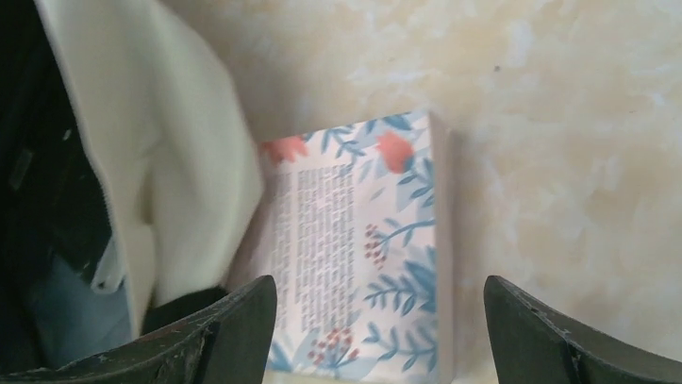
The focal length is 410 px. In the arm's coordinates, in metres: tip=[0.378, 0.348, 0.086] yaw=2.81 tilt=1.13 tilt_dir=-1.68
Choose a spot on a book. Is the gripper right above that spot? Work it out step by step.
Book: pixel (348, 236)
Spot straight below the gripper: (419, 291)
Offset right in the image ≈ -0.037 m
Offset up in the image ≈ 0.028 m
Image right, in the arm's axes = (cos(yaw), sin(yaw)) = (cos(2.81), sin(2.81)) = (-0.946, 0.326)
Image up, in the arm's axes = (-sin(yaw), cos(yaw)) = (-0.326, -0.946)
Move = offset right × image right + offset up × image up = -0.037 × (-0.946, 0.326) + 0.028 × (-0.326, -0.946) = (0.026, -0.039) m
Target = tip + move = (0.378, 0.348) + (0.026, -0.039) = (0.404, 0.309) m
Distance to move = √(0.026² + (-0.039)²) = 0.047 m
Lined up (within 0.02 m)? 0.047 ≥ 0.02, so no
